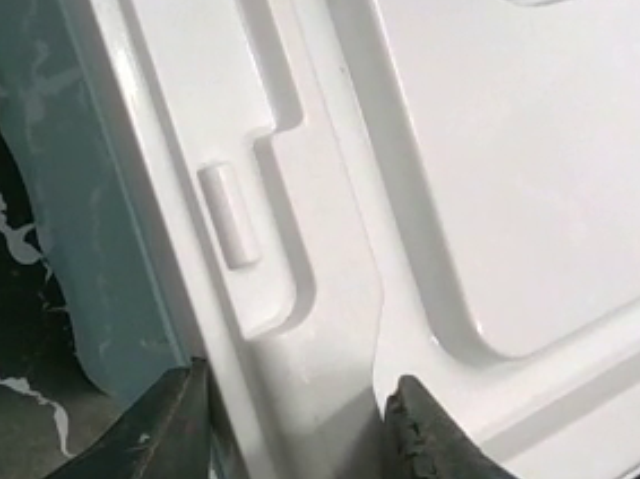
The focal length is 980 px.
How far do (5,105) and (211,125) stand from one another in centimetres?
13.8

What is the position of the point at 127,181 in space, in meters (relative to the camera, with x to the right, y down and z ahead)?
(-0.027, -0.008, 0.139)

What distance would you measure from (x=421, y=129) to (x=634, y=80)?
54 millimetres

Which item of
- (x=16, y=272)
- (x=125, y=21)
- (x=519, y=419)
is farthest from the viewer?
(x=16, y=272)

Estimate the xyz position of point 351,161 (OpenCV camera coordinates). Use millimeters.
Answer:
(5, -12, 153)

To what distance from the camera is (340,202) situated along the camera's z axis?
0.147 metres

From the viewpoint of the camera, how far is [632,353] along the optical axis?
182 mm

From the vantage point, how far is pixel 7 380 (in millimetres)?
271

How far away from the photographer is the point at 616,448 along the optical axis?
6.92 inches

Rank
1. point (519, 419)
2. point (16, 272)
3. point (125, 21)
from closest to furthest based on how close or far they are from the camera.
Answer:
point (125, 21) → point (519, 419) → point (16, 272)

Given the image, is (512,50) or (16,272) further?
(16,272)

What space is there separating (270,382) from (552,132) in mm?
72

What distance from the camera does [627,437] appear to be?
177 mm

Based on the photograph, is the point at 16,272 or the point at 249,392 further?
the point at 16,272

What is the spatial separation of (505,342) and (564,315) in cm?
1.5

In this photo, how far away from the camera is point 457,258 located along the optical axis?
6.29 inches

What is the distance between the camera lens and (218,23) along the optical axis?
0.142m

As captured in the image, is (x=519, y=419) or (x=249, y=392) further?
(x=519, y=419)

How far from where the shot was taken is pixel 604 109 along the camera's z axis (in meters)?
0.181

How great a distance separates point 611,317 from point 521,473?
0.035 m

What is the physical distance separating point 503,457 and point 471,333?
0.86 inches

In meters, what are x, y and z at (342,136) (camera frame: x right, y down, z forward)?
(0.003, -0.016, 0.153)

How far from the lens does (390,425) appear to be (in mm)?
127
